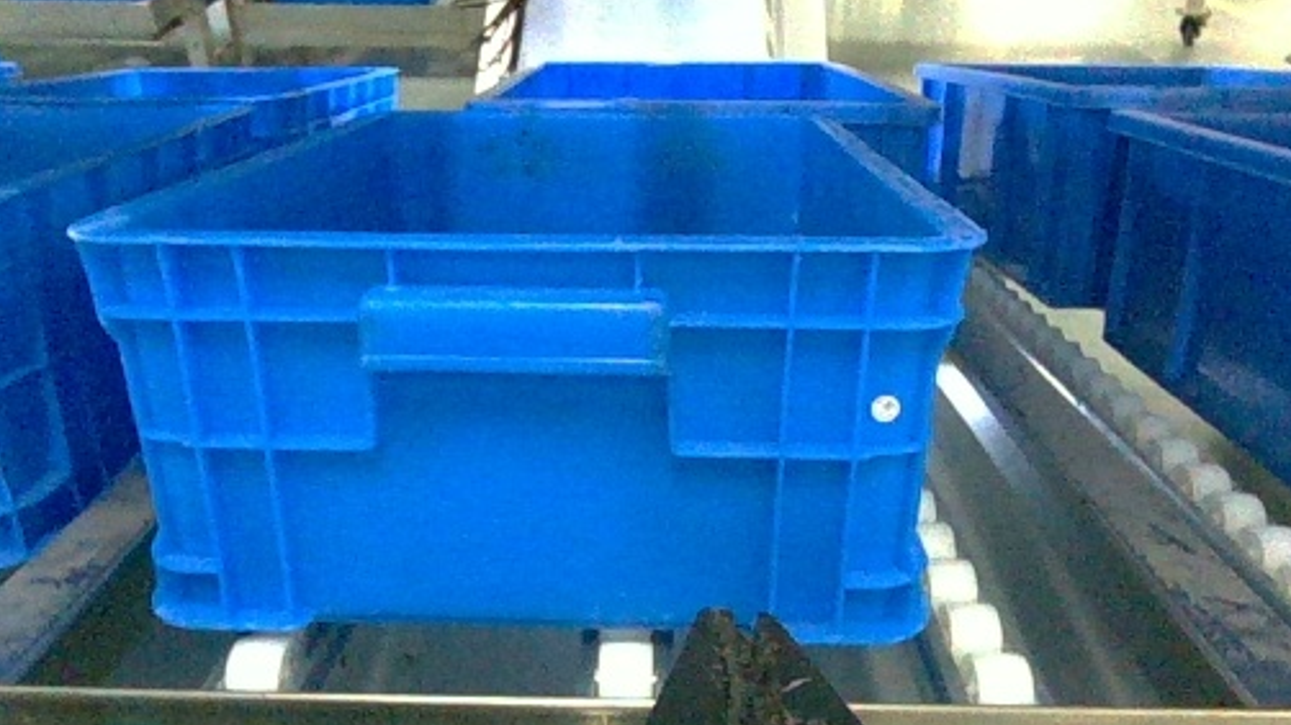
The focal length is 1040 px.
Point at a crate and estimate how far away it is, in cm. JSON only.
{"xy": [492, 368], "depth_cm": 34.7}
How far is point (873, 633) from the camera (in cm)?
40.4
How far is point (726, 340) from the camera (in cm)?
35.7
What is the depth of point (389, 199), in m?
0.721
